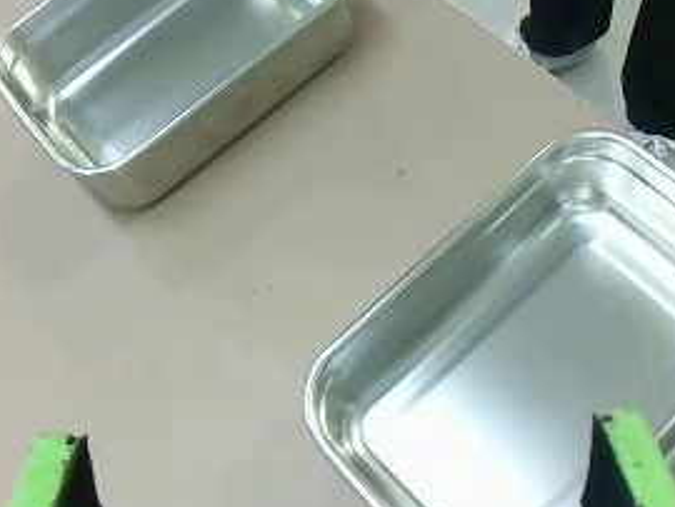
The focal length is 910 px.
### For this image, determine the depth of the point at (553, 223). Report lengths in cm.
41.0 cm or so.

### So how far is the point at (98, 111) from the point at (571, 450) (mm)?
Estimated: 314 mm.

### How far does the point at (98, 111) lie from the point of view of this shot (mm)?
I'd estimate 497 mm.

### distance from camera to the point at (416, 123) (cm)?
Looks like 46.1 cm.

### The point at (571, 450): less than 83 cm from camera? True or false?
true

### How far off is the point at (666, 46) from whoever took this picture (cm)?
The point at (666, 46) sits about 117.5 cm away.

